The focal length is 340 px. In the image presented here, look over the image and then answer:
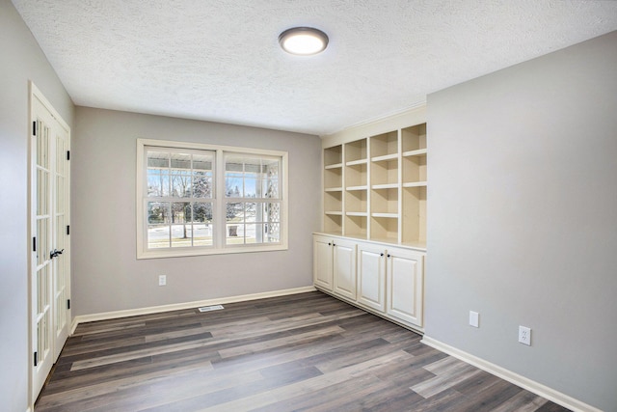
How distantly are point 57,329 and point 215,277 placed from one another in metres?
1.79

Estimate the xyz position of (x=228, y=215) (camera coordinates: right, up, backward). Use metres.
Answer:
(-1.09, -0.13, -4.59)

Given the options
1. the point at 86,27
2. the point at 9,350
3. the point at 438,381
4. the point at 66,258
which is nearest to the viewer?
the point at 9,350

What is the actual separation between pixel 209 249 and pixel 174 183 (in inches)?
37.6

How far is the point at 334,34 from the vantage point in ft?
6.91

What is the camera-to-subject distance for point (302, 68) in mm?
2646

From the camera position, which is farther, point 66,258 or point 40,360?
point 66,258

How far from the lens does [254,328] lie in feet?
11.7

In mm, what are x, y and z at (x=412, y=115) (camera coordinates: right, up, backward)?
(1125, 984, -3650)

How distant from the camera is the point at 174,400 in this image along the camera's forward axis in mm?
2258

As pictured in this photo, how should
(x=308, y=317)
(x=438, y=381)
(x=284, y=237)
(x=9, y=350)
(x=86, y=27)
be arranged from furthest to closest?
1. (x=284, y=237)
2. (x=308, y=317)
3. (x=438, y=381)
4. (x=86, y=27)
5. (x=9, y=350)

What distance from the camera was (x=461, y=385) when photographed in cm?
247

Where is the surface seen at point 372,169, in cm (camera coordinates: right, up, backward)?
(82, 47, -431)

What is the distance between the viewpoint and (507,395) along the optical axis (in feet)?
7.71

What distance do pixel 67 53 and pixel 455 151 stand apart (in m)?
3.12

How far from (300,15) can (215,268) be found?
3.34 m

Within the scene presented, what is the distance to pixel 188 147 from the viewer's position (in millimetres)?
4262

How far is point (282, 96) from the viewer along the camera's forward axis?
330cm

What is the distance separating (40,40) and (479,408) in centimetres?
372

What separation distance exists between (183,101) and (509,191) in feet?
10.3

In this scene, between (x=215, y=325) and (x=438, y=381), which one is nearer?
(x=438, y=381)

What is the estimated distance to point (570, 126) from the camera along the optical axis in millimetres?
2240

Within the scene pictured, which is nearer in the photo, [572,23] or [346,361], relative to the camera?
[572,23]
